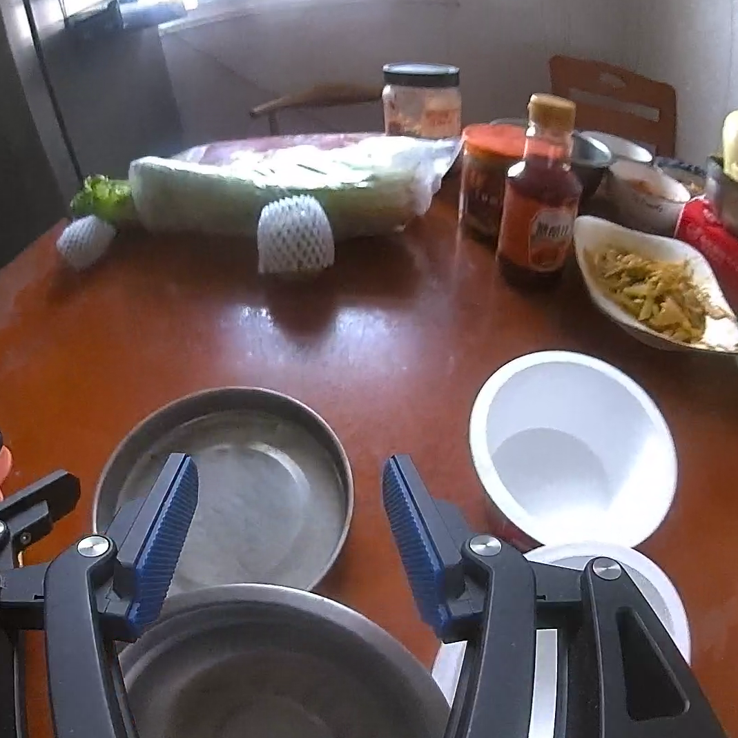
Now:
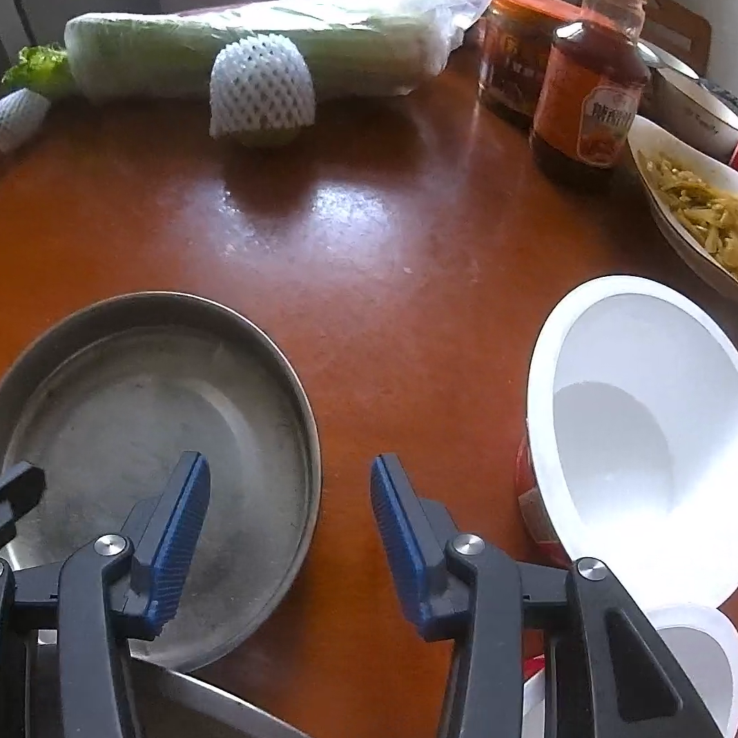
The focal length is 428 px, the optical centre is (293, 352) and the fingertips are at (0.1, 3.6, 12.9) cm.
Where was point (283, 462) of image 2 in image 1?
[327, 493]
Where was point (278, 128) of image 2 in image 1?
[310, 269]
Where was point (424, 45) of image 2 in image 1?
[412, 193]
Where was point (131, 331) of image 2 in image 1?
[213, 415]
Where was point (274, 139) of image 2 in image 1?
[306, 276]
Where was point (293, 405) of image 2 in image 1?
[332, 455]
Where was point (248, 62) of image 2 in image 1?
[286, 219]
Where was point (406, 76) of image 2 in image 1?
[400, 218]
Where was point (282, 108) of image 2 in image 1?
[312, 254]
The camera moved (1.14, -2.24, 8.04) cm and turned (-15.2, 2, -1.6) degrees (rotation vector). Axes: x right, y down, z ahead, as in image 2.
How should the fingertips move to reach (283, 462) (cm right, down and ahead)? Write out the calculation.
In image 1: (327, 493)
Lens distortion: small
Without the rotation = (327, 493) rotated by (15.2, -2, 1.6) degrees = (308, 375)
Disparity in y = 375 - 462 = -87 px
Pixels from centre = 375 - 352 = 23 px
Depth = (focal length * move down - pixels from centre * move ahead) / disparity = (428 * (-2.24) - 23 * 8.04) / (-87) = (-958.72 - 184.92) / (-87) = -1143.64 / (-87) = 13.1 cm
Right of the camera = (x - centre x) * depth / focal length = (283 - 293) * 13.1 / 428 = -0.3 cm
Down from the camera = (y - centre y) * depth / focal length = (462 - 352) * 13.1 / 428 = 3.4 cm
Offset = (right, down, depth) - fingertips = (-0.3, 3.4, 13.1) - (0.1, 3.6, 12.9) = (-0.4, -0.2, 0.2) cm
Between the fingers? yes
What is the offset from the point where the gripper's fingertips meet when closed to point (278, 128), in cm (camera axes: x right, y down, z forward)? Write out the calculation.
In image 1: (310, 269)
Lens distortion: large, but it mostly cancels out here
Without the rotation = (310, 269) rotated by (15.2, -2, 1.6) degrees = (300, 142)
Disparity in x = 300 - 278 = 22 px
Pixels from centre = 300 - 293 = 7 px
Depth = (focal length * move right - pixels from centre * move ahead) / disparity = (428 * 1.14 - 7 * 8.04) / 22 = (487.92 - 56.28) / 22 = 431.64 / 22 = 19.6 cm
Right of the camera ≈ -0.8 cm
Down from the camera ≈ -11.3 cm
Offset = (right, down, depth) - fingertips = (-0.8, -11.3, 19.6) - (0.1, 3.6, 12.9) = (-0.9, -14.9, 6.7) cm
Between the fingers? no
